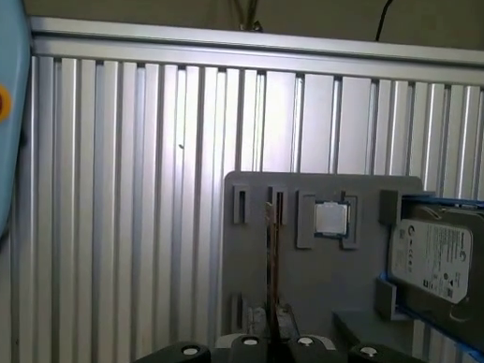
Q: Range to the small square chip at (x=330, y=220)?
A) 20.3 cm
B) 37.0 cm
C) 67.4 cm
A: B
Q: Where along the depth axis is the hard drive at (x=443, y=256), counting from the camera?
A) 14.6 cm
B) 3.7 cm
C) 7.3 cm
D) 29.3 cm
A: D
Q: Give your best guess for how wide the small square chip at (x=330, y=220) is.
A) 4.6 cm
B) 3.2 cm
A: B
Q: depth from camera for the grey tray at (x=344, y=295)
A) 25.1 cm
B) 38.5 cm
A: B
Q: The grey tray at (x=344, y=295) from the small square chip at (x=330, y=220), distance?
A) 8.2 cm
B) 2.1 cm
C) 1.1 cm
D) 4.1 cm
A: A
